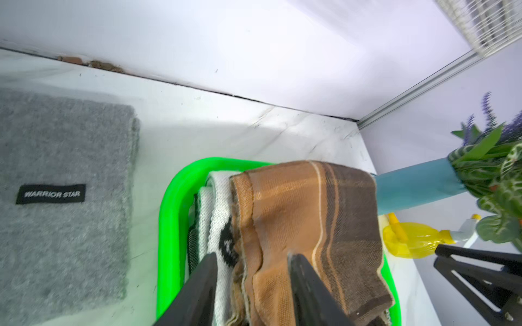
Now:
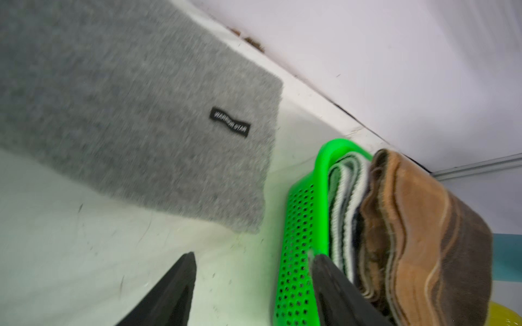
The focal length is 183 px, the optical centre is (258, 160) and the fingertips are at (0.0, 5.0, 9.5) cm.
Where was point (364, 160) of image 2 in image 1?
[220, 182]
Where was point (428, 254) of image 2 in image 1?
[302, 244]
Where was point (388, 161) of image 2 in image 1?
[236, 186]
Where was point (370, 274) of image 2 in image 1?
[235, 295]
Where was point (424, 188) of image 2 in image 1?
[287, 190]
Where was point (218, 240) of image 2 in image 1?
[92, 318]
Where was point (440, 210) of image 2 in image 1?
[314, 195]
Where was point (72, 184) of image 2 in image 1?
out of view
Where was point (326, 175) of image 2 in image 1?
[175, 215]
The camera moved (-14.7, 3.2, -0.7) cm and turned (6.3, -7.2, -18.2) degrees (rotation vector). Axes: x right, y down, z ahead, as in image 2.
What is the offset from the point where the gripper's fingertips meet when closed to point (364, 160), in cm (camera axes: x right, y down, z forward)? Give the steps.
Match in image 1: (220, 182)
Lens distortion: small
Without the rotation = (220, 182) rotated by (-6.3, 7.2, 18.2) degrees = (235, 192)
Shift in x = 235 - 364 = -129 px
Pixels from centre = 235 - 258 = -23 px
Depth = (focal length · move right - pixels from centre · move ahead) / shift = (183 · (-14.7) - (-23) · (-0.7)) / (-129) = (-2690.1 - 16.1) / (-129) = -2706.2 / (-129) = 21.0 cm
Right of the camera = (x - centre x) · depth / focal length = (364 - 258) · 21.0 / 183 = 12.2 cm
Down from the camera = (y - centre y) · depth / focal length = (160 - 160) · 21.0 / 183 = 0.0 cm
Offset = (right, down, depth) - fingertips = (12.2, 0.0, 21.0) - (0.0, 5.0, 9.5) = (12.2, -5.0, 11.5) cm
Between the fingers? no
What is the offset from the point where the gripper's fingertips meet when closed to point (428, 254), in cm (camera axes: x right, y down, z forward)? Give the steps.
Match in image 1: (302, 244)
Lens distortion: small
Without the rotation = (302, 244) rotated by (-6.3, 7.2, 18.2) degrees = (295, 287)
Shift in x = 295 - 428 = -133 px
Pixels from centre = 295 - 258 = 37 px
Depth = (focal length · move right - pixels from centre · move ahead) / shift = (183 · (-14.7) - 37 · (-0.7)) / (-133) = (-2690.1 - (-25.9)) / (-133) = -2664.2 / (-133) = 20.0 cm
Right of the camera ≈ 18.7 cm
Down from the camera ≈ 9.7 cm
Offset = (right, down, depth) - fingertips = (18.7, 9.7, 20.0) - (0.0, 5.0, 9.5) = (18.7, 4.7, 10.5) cm
Between the fingers? no
